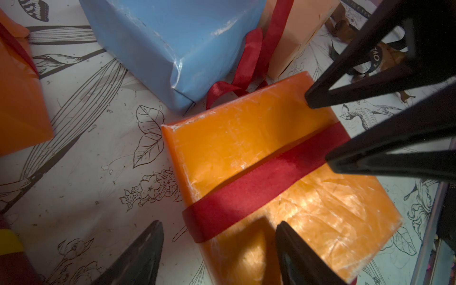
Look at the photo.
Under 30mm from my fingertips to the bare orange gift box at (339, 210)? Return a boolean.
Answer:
False
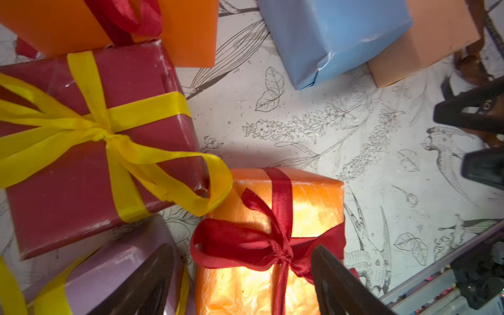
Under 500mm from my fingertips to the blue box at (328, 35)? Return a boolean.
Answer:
True
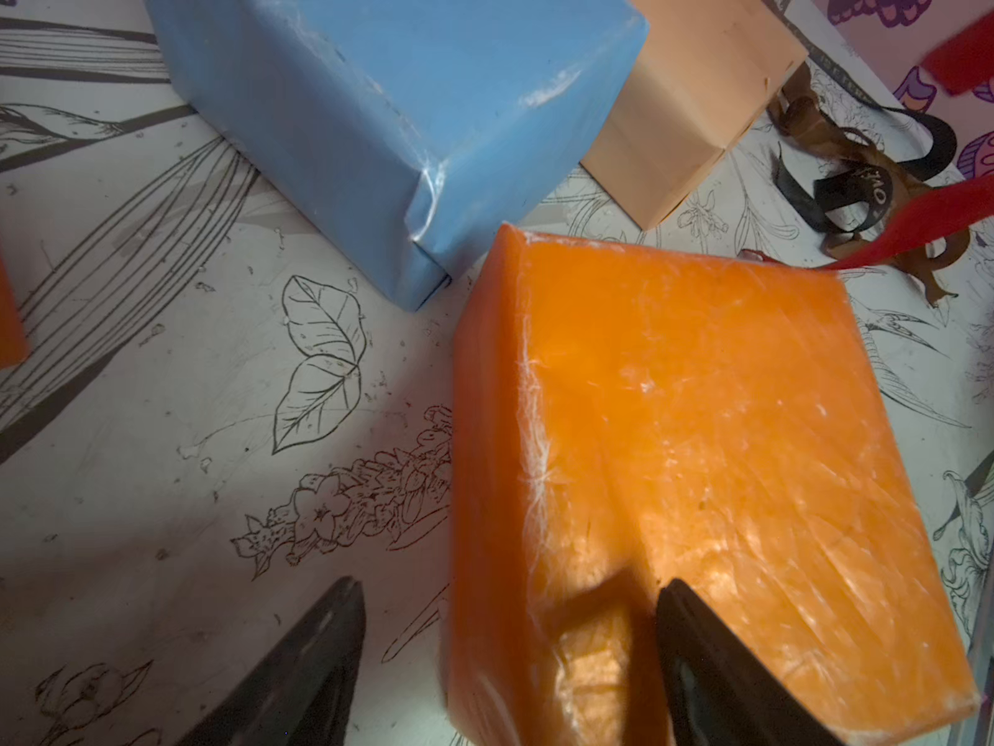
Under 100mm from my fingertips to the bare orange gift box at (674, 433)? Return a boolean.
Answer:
True
